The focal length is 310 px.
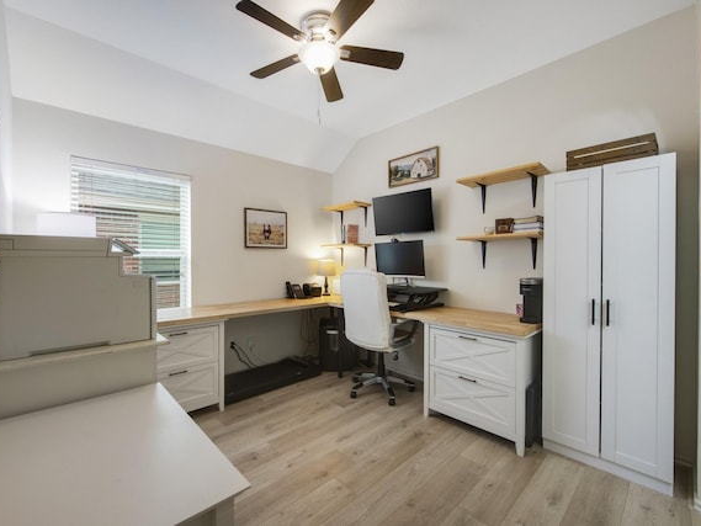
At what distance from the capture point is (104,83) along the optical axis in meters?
2.33

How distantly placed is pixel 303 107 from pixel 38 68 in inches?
79.2

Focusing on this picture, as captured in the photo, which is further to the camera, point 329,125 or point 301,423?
point 329,125

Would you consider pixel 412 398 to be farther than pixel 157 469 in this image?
Yes

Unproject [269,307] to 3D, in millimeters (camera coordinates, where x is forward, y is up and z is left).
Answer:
(3017, -431, 798)

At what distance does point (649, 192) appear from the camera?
1.81 m

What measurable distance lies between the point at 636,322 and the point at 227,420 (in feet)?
9.24

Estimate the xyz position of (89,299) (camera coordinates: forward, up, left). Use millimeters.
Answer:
(1180, -144, 1022)

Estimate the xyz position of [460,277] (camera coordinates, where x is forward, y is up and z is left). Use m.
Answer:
(3.04, -0.14, -1.04)

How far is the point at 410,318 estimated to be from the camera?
264cm

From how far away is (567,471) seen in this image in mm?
1951

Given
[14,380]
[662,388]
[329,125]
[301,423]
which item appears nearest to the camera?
[14,380]

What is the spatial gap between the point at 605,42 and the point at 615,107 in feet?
1.54

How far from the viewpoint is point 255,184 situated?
138 inches

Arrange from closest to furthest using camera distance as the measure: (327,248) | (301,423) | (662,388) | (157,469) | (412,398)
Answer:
(157,469), (662,388), (301,423), (412,398), (327,248)

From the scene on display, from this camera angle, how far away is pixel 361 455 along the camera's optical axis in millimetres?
2048

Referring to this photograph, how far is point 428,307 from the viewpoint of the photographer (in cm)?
290

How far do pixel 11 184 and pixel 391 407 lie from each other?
3.34 meters

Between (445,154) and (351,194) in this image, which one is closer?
(445,154)

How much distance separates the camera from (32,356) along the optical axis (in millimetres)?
1063

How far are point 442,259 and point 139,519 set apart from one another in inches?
116

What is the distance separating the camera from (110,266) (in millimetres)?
1220

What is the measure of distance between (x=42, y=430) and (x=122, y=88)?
2.57 metres
